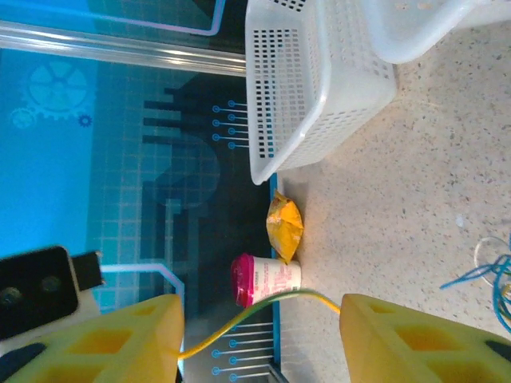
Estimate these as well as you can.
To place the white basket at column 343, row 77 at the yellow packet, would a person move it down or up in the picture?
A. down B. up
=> A
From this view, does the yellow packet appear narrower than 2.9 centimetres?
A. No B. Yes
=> A
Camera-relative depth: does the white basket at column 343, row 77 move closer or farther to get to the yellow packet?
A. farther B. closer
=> A
